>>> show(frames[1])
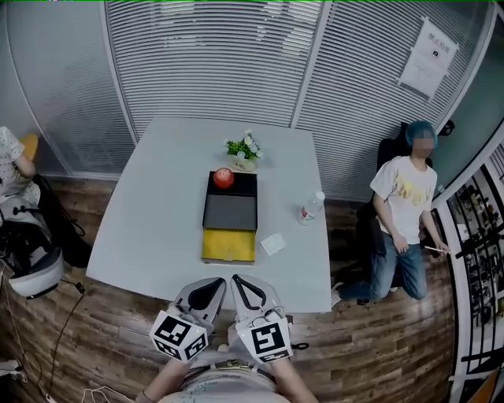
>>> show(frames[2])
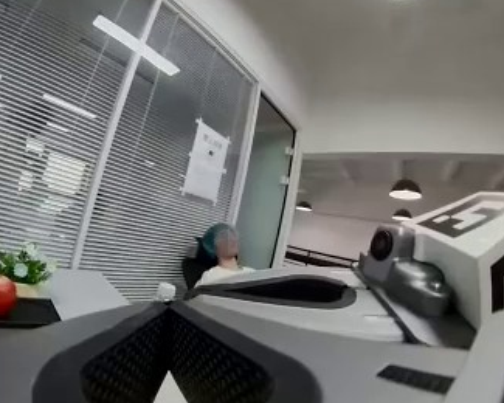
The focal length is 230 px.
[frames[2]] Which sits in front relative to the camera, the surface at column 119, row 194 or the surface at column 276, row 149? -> surface at column 119, row 194
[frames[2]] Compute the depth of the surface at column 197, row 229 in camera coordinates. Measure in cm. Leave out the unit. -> 149.2
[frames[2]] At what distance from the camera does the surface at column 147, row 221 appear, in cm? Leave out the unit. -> 115.9
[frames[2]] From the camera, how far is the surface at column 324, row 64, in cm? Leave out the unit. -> 288.2
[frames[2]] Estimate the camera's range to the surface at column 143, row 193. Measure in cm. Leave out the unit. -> 111.7
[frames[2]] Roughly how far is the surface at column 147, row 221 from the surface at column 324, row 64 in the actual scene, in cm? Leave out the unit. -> 297.2
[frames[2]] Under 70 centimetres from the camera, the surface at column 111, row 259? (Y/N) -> N
